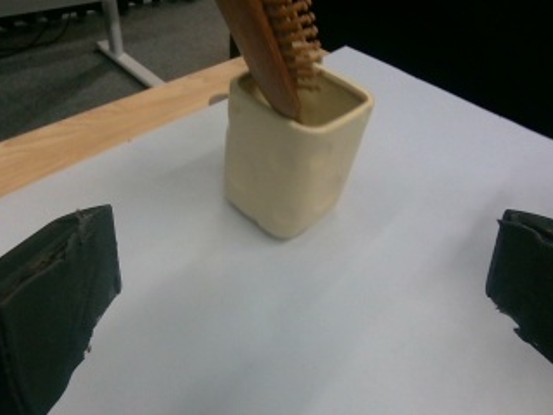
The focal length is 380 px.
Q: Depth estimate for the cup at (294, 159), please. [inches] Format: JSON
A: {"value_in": 9.5}
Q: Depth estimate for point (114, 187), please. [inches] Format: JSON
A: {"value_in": 12.6}
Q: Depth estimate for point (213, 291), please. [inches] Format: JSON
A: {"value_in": 10.5}
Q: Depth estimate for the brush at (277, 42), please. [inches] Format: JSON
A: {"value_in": 7.7}
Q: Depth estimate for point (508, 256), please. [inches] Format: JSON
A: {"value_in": 3.2}
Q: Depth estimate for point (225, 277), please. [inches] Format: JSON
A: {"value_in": 10.8}
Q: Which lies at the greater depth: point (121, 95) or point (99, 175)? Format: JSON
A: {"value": "point (121, 95)"}
